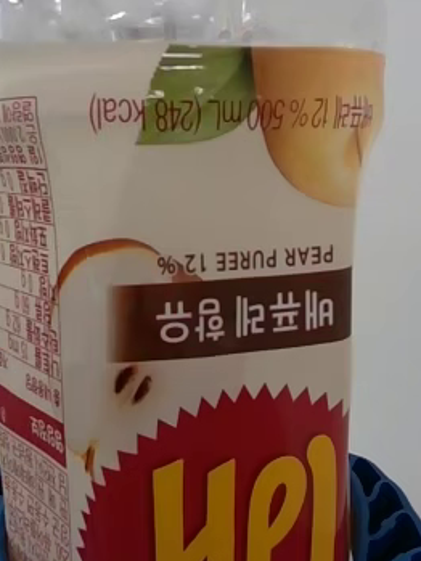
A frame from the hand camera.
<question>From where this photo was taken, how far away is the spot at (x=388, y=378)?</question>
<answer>47.1 centimetres</answer>
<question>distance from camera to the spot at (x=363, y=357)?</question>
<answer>48.8 centimetres</answer>
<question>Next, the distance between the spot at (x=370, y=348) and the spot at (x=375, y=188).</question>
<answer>11.9 centimetres</answer>
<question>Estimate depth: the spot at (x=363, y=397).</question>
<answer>49.3 centimetres</answer>
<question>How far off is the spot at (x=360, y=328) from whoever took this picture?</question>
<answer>48.7 centimetres</answer>
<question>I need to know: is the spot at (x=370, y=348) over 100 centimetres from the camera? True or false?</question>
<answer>False</answer>
